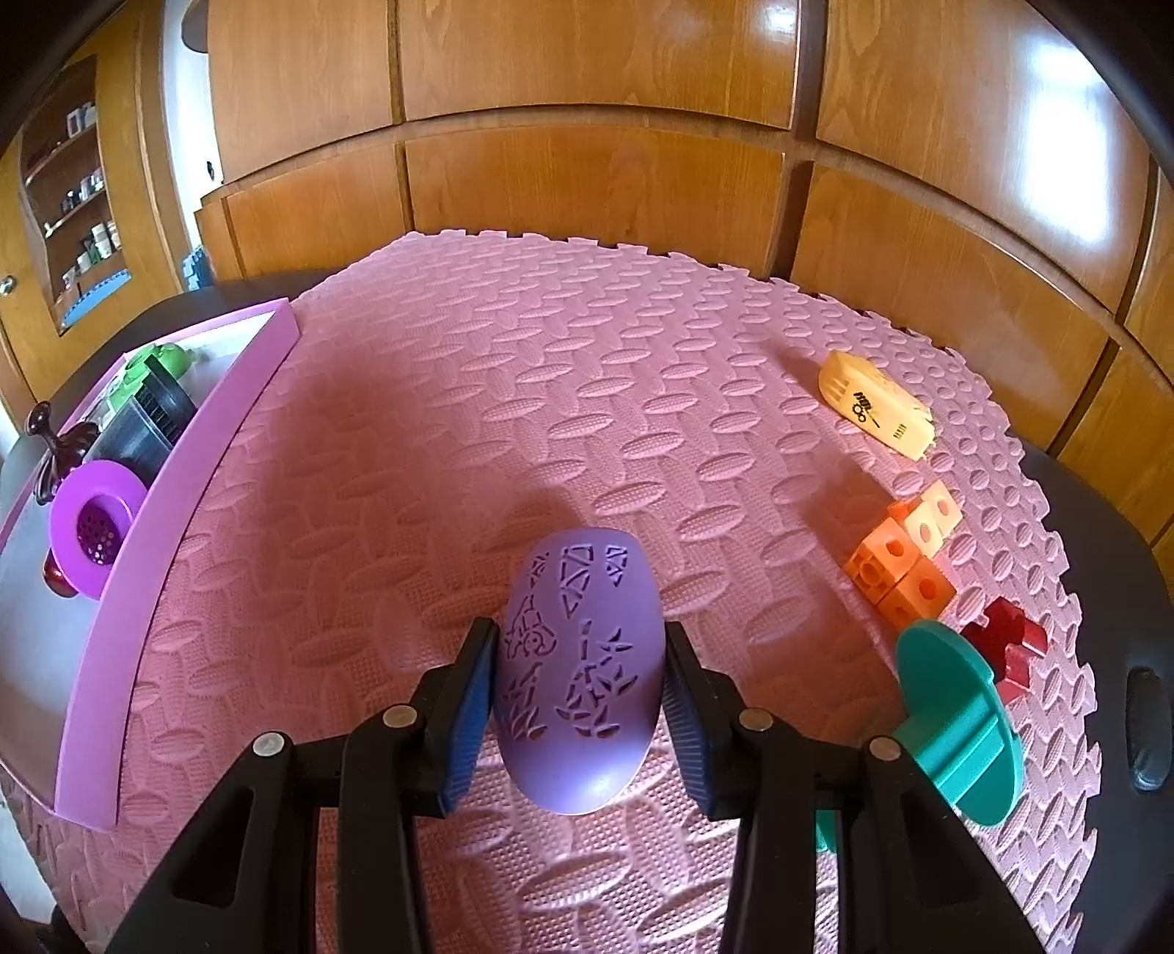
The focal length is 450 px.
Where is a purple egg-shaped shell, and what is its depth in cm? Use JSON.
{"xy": [580, 661], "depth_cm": 9.5}
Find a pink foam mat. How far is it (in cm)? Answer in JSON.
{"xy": [588, 382], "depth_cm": 21.0}
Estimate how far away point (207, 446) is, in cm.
15.4
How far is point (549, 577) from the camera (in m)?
0.11
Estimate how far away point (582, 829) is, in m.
0.09
